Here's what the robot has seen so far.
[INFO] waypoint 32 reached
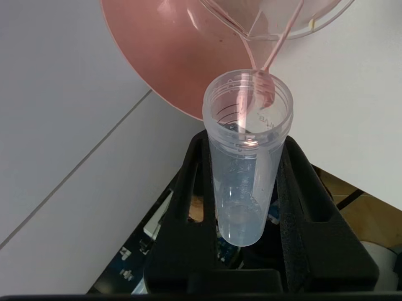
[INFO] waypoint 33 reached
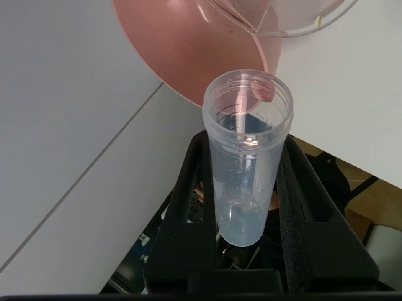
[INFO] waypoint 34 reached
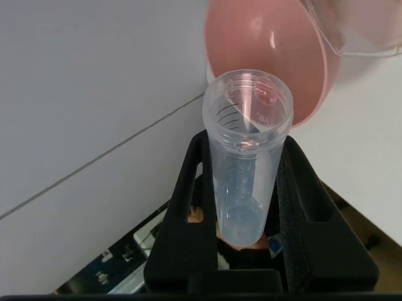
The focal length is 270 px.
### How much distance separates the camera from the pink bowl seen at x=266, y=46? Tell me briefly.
Roughly 12.4 in from the viewpoint.

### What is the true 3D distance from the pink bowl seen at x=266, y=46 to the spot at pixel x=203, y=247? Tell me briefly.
roughly 11.6 in

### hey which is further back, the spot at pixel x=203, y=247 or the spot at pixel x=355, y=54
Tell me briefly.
The more distant is the spot at pixel x=355, y=54.

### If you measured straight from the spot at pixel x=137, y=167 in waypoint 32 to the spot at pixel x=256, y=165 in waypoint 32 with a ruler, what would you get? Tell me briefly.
~18.3 in

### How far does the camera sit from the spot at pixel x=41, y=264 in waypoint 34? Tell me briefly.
I'd say 19.2 in.

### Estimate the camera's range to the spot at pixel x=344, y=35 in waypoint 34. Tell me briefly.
Roughly 6.5 in.

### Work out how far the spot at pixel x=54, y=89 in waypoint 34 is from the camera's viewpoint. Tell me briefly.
Maybe 11.5 in.

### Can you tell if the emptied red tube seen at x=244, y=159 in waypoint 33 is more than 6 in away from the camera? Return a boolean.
false

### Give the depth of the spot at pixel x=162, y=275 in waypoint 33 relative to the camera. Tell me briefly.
2.6 in or so.

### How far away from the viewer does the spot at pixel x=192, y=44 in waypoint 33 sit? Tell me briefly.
11.1 in from the camera.

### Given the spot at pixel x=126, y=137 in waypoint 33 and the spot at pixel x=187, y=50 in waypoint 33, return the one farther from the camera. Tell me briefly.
That's the spot at pixel x=126, y=137 in waypoint 33.

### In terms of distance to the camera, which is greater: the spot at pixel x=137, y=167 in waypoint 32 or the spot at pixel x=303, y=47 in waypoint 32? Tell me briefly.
The spot at pixel x=137, y=167 in waypoint 32 is more distant.

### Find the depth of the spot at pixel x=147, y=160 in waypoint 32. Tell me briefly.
The depth is 22.7 in.

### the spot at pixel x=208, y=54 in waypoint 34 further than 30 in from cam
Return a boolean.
false

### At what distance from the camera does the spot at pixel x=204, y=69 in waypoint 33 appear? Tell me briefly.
Roughly 11.3 in.

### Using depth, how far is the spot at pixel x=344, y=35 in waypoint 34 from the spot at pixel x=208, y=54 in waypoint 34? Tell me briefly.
They're about 6.7 in apart.

